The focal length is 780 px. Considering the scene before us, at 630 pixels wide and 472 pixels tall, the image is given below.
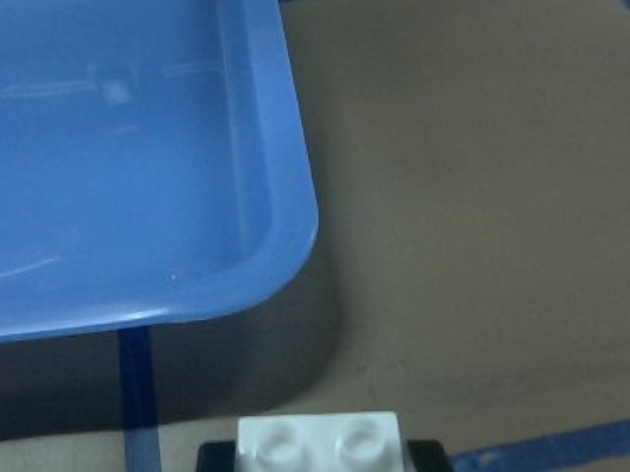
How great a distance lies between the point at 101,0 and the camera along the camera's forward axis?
0.377 meters

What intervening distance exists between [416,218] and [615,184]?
0.074 metres

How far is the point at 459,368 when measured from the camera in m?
0.241

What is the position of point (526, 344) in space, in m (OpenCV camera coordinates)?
(0.065, 0.033, 0.246)

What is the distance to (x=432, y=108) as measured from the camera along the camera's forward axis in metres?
0.320

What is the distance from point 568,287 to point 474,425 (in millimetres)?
61

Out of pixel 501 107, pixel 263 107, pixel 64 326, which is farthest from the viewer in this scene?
pixel 501 107

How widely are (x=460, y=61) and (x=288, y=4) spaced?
0.089m

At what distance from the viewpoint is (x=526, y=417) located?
230 millimetres

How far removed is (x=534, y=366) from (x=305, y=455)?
0.115m

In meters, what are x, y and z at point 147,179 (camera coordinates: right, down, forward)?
(-0.064, -0.021, 0.295)

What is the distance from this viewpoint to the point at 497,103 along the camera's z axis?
1.054 ft

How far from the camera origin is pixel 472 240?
274 mm

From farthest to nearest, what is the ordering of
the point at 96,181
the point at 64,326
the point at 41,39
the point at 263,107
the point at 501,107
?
the point at 41,39, the point at 501,107, the point at 96,181, the point at 263,107, the point at 64,326

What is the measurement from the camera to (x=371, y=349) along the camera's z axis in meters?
0.245

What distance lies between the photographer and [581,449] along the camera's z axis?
224 millimetres

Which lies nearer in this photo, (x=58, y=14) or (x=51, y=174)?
(x=51, y=174)

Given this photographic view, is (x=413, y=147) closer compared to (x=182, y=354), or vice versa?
(x=182, y=354)

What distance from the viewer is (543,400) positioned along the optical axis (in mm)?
234

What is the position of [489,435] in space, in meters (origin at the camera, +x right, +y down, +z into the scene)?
(0.049, 0.056, 0.227)

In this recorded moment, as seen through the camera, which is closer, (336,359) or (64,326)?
(64,326)

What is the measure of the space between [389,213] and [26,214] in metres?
0.133

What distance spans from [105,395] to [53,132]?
128mm
